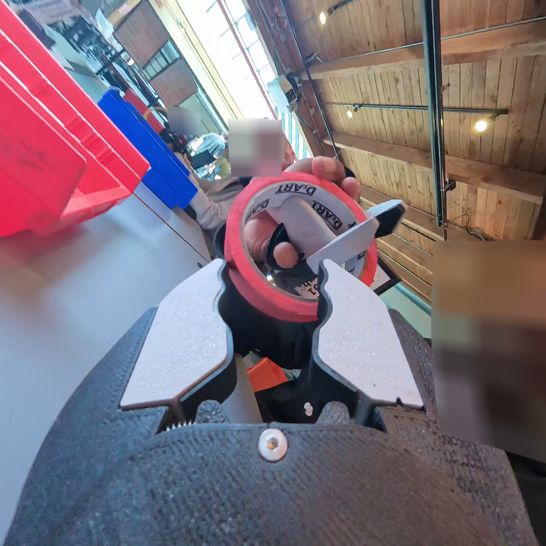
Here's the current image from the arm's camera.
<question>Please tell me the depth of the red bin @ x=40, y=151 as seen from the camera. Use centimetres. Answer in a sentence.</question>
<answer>It's 17.7 cm away.</answer>
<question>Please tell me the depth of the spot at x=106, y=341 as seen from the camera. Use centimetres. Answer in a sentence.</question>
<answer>It's 22.3 cm away.</answer>
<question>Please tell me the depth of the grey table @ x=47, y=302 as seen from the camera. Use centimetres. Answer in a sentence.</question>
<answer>It's 20.0 cm away.</answer>
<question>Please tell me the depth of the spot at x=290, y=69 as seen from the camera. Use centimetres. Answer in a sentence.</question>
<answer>It's 440.6 cm away.</answer>
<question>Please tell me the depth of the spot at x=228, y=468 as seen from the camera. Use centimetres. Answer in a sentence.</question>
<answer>It's 4.5 cm away.</answer>
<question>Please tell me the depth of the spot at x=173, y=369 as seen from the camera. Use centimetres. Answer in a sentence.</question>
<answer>It's 6.9 cm away.</answer>
